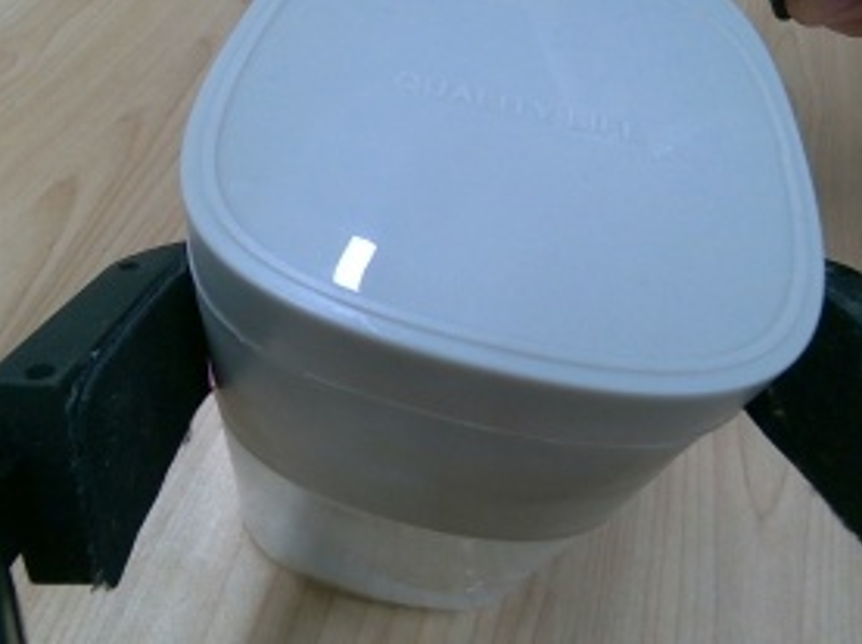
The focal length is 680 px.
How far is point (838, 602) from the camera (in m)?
0.165
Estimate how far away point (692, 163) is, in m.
0.075
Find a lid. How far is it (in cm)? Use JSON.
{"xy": [496, 169], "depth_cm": 7.2}
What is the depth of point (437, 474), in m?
0.077
